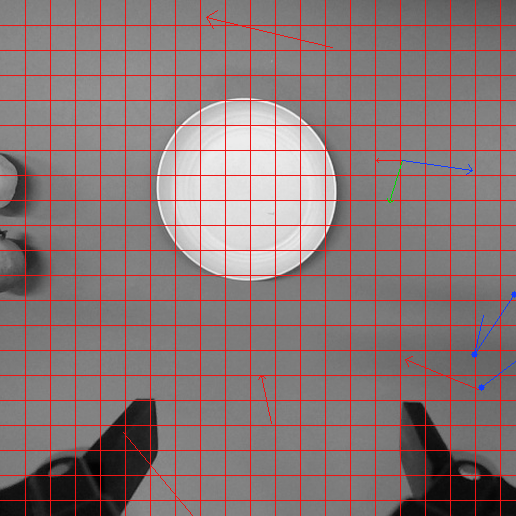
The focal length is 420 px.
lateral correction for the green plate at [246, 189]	left
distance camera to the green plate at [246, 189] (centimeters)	54.4
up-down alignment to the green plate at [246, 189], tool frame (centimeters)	10.6 up
